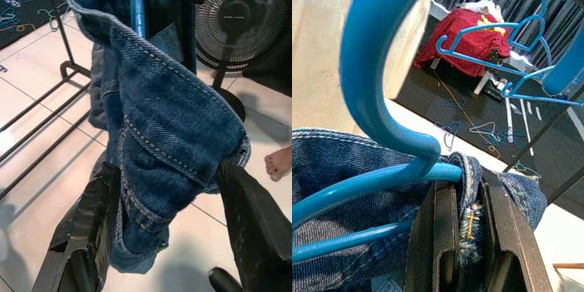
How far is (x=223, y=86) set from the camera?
115.9 cm

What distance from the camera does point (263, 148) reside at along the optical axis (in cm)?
97.4

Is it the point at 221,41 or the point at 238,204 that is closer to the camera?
the point at 238,204

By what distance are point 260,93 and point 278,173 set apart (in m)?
0.41

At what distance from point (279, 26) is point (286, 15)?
35 millimetres

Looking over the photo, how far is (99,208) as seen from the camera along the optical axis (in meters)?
0.07

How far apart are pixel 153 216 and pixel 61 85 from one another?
1075mm

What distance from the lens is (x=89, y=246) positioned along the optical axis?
0.209 ft

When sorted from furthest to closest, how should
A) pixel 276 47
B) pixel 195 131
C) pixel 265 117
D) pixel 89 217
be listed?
pixel 265 117 > pixel 276 47 > pixel 195 131 > pixel 89 217

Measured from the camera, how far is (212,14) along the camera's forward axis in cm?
75.1

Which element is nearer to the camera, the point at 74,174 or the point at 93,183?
the point at 93,183

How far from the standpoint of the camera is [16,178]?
890 mm

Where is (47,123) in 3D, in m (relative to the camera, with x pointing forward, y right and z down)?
(1.019, -0.415, -0.096)

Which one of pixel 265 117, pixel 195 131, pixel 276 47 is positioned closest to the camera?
pixel 195 131

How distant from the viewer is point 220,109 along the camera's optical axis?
94 mm

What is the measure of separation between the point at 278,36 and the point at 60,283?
86.1 cm

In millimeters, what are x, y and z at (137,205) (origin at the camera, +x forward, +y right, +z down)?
(114, -4, 27)

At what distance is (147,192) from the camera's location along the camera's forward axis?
0.11 meters

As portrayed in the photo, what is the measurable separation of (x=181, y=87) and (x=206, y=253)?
0.78 m

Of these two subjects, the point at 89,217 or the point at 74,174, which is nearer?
the point at 89,217

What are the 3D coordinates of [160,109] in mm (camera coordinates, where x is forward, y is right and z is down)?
(95, 6, -14)

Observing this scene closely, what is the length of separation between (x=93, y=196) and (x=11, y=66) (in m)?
1.38

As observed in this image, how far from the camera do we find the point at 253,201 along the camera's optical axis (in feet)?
0.25
